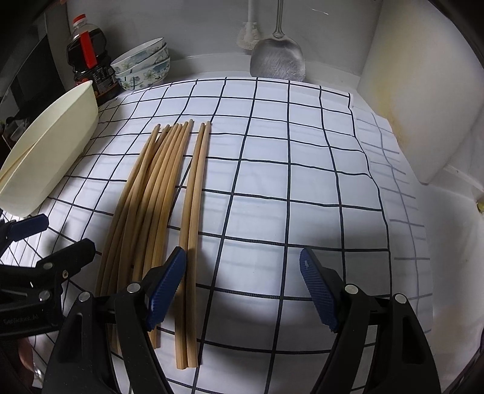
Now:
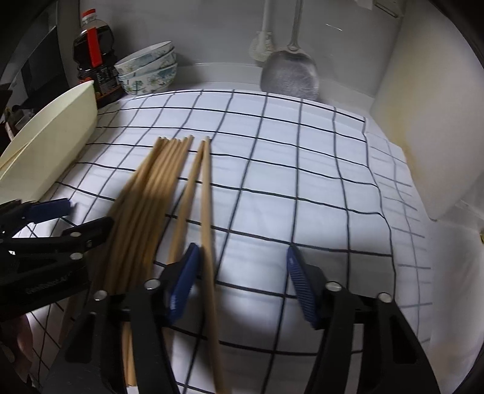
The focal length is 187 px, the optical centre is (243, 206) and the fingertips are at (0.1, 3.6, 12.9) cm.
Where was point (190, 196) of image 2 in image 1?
[195, 169]
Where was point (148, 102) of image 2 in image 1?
[146, 95]
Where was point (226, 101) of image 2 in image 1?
[220, 88]
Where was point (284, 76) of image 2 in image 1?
[272, 62]
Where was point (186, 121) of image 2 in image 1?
[184, 108]
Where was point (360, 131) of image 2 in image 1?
[345, 105]
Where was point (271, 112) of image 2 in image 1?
[262, 94]
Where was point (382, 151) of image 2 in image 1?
[369, 123]
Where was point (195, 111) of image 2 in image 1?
[192, 99]
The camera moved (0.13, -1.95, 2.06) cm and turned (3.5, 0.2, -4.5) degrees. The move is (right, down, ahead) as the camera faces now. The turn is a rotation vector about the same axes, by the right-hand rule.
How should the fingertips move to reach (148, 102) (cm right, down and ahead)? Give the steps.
Same point in image 1: (146, 95)
Lens distortion: too large to triangulate
Estimated depth ≈ 23.0 cm
Right of the camera ≈ -14.9 cm
Down from the camera ≈ -16.3 cm
Offset = (right, down, depth) − fingertips = (-14.9, -16.3, 23.0) − (0.1, 3.6, 12.9) = (-15.0, -19.9, 10.1) cm
Between the fingers? no
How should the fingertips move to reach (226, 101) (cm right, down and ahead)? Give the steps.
Same point in image 1: (220, 88)
Lens distortion: too large to triangulate
Estimated depth ≈ 22.1 cm
Right of the camera ≈ -2.3 cm
Down from the camera ≈ -14.1 cm
Offset = (right, down, depth) − fingertips = (-2.3, -14.1, 22.1) − (0.1, 3.6, 12.9) = (-2.4, -17.7, 9.2) cm
Between the fingers? no
